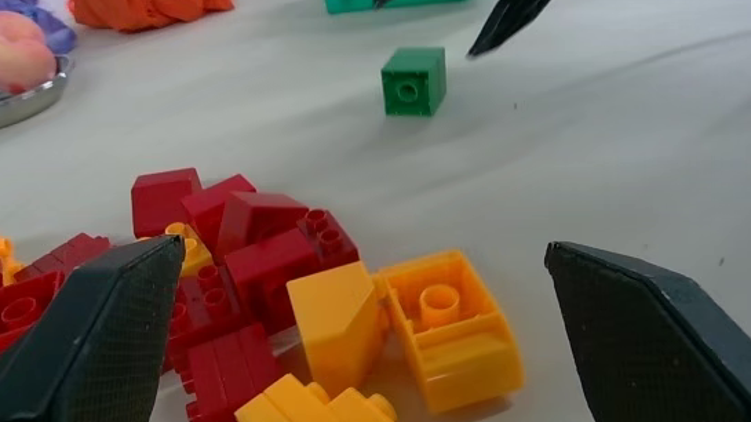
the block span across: 43 millimeters
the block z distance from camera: 334 millimeters
